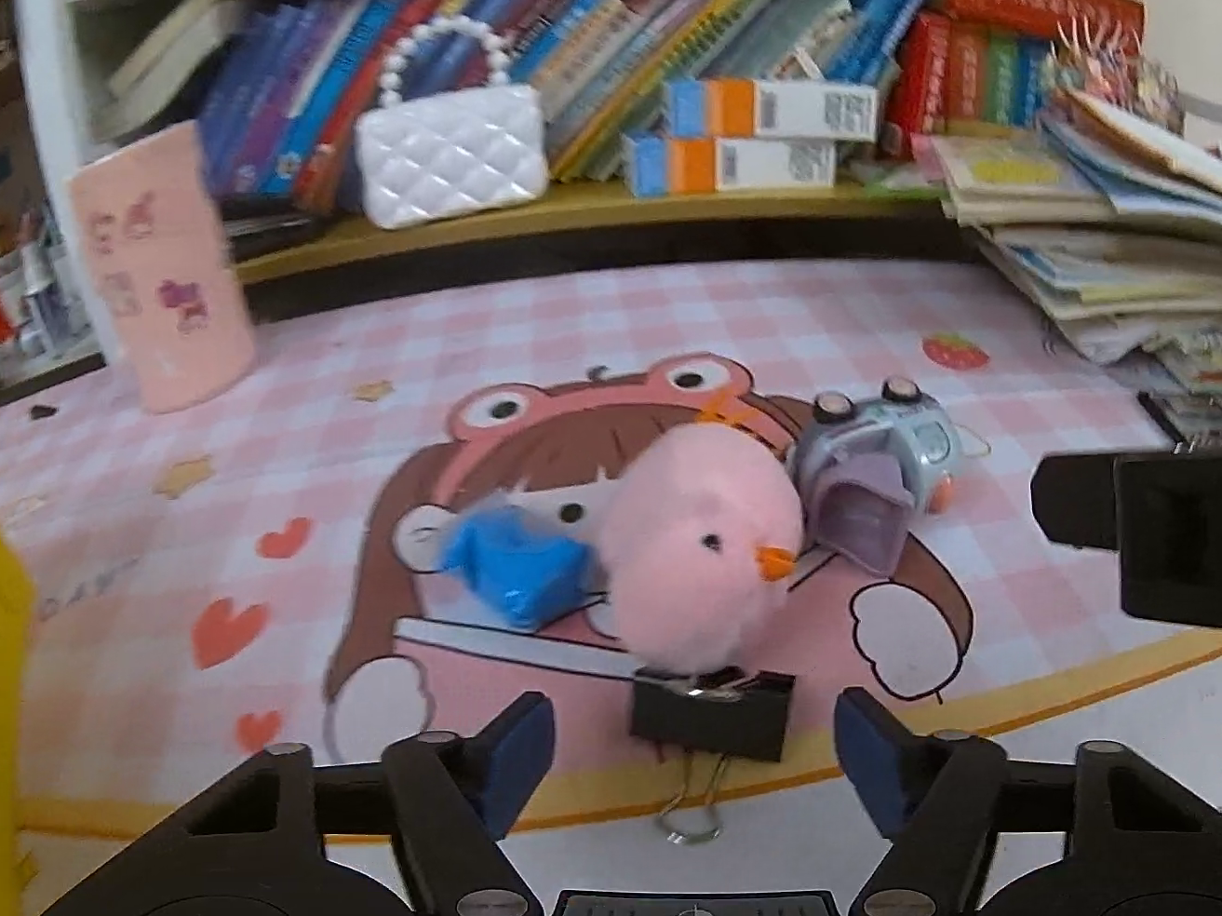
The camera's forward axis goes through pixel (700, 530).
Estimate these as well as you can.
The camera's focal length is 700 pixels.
- Report x, y, z in mm for the black binder clip, relative to the camera, with axes x right, y down, z forward.
= (3, 46, 171)
- quick one: x, y, z of the pink plush chick from the camera in mm? axes x right, y down, z forward.
= (0, 3, 171)
- With axes x right, y down, z forward, give the vector in mm that goes from the camera to the pink cup.
= (-293, -136, 278)
- quick one: x, y, z of the white strip from the camera in mm? axes x right, y down, z forward.
= (-59, 34, 207)
- position of the grey toy truck wrt camera, x right, y down, z forward, units mm?
= (56, -19, 213)
